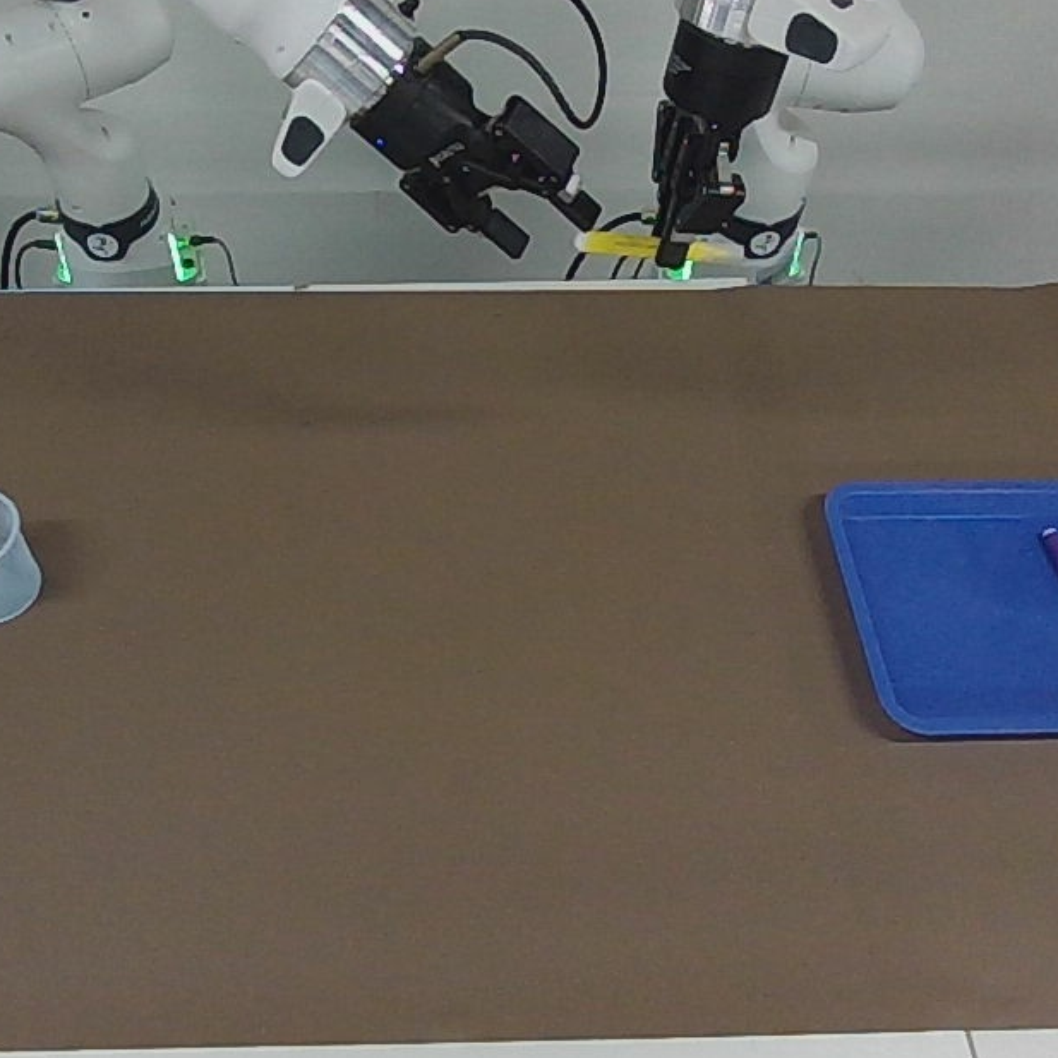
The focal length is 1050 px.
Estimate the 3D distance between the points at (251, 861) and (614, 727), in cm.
33.1
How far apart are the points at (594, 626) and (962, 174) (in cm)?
143.2
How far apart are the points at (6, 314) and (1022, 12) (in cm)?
160.5
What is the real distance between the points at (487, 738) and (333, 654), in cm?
16.1
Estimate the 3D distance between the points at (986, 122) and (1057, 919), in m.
1.483
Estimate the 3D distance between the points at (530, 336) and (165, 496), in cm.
44.5
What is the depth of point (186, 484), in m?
1.076
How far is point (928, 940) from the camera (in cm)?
83.0
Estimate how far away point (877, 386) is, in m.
1.164
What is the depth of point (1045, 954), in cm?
82.6
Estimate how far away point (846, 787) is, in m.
0.901
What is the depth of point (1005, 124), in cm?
184.7
